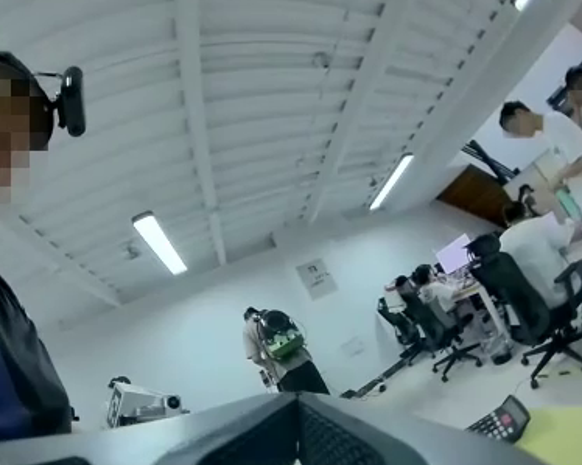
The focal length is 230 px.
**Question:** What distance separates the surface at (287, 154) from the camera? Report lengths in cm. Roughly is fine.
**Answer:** 252 centimeters.

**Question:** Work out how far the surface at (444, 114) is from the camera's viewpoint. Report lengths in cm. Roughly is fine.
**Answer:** 272 centimeters.

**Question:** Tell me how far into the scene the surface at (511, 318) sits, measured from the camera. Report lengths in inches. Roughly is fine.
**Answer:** 44 inches.

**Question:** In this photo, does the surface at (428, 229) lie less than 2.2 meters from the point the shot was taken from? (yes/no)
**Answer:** No.

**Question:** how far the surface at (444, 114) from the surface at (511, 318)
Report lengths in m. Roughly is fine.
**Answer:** 2.71 meters.

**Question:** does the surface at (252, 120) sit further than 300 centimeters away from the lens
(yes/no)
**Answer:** No.

